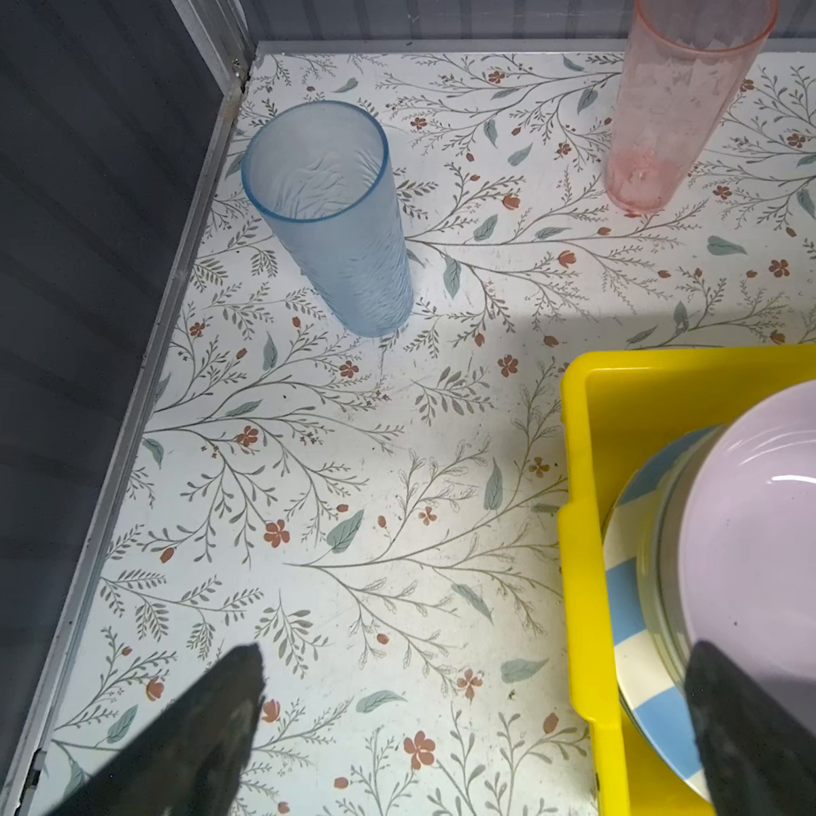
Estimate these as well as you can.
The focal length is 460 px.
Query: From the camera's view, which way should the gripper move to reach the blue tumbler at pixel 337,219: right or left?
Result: Left.
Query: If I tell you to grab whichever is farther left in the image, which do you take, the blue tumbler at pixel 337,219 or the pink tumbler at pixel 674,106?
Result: The blue tumbler.
